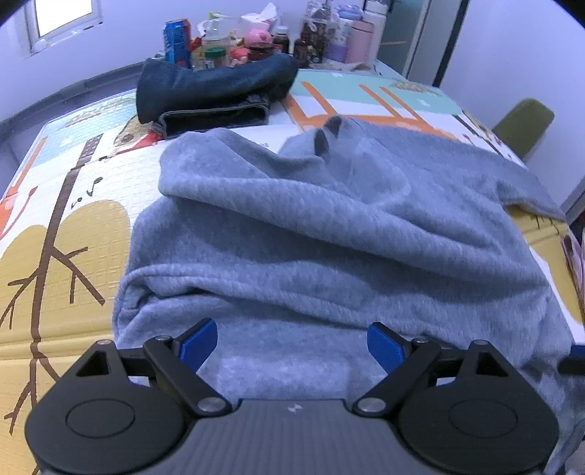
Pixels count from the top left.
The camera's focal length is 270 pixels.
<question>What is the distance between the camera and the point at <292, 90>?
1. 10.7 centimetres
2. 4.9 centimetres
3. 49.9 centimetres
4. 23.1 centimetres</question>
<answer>3</answer>
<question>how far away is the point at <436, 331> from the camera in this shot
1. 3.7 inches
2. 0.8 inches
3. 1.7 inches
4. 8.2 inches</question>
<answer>4</answer>
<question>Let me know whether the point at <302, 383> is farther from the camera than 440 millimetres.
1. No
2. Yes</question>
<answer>1</answer>
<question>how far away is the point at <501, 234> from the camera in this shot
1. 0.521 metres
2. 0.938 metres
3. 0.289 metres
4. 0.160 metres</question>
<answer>3</answer>
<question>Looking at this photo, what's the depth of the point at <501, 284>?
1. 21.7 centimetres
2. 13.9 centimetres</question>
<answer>1</answer>
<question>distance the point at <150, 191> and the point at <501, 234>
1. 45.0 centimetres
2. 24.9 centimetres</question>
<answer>1</answer>
